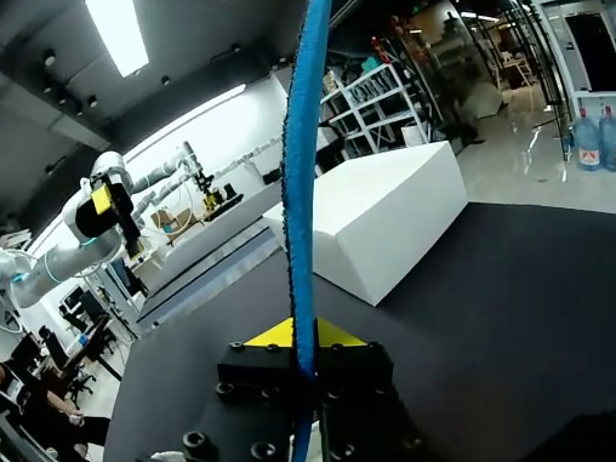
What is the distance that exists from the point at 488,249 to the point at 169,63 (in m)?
4.689

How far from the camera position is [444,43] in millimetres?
3574

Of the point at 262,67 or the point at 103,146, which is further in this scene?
the point at 262,67

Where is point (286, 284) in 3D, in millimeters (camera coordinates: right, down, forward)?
(-49, 123, 578)

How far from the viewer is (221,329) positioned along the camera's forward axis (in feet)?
1.795

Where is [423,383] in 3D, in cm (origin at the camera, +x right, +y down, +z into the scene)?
(12.5, 16.6, 22.0)

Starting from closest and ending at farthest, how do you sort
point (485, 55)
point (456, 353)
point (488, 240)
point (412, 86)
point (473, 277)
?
point (456, 353), point (473, 277), point (488, 240), point (412, 86), point (485, 55)

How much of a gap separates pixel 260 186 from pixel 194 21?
2823 millimetres

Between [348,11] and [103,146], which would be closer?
[348,11]

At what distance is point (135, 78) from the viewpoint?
9.183 ft

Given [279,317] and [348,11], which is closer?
[279,317]

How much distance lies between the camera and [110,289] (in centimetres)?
153.7

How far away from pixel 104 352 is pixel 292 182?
513.0cm

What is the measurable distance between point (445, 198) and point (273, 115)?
4.812 metres

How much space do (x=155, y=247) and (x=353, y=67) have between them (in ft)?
14.180

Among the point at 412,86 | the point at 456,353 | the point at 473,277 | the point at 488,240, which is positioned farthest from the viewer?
the point at 412,86

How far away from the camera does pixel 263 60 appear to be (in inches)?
167.94

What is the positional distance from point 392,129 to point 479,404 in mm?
4372

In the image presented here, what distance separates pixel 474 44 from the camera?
3.134 metres

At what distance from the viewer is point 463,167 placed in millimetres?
2370

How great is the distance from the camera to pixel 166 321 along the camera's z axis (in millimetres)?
763

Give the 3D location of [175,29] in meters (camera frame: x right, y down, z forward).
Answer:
(-1.825, -2.752, 2.313)

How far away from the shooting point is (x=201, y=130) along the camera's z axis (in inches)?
165.43
